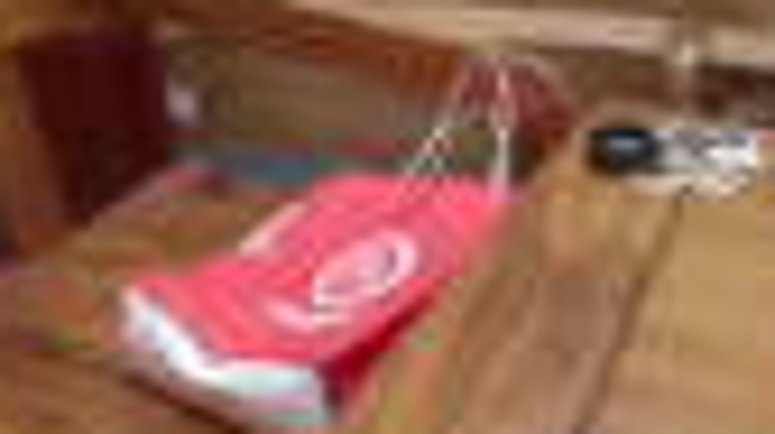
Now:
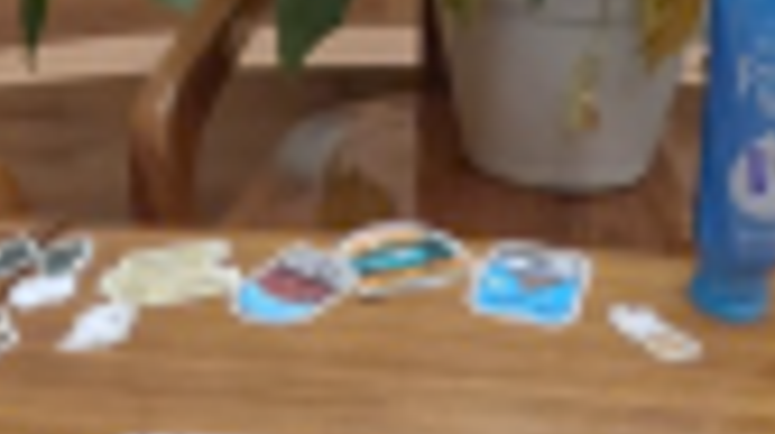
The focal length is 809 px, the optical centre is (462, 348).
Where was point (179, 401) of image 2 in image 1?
out of view
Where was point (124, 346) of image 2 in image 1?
out of view
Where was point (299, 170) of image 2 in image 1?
hidden
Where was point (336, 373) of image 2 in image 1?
out of view
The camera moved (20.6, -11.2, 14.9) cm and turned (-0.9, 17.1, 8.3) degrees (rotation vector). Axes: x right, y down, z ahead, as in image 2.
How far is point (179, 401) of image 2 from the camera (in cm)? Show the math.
In image 1: out of view, so can't triangulate
Depth ~ 29.3 cm
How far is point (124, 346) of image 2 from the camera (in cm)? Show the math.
In image 1: out of view, so can't triangulate
Depth ~ 31.9 cm
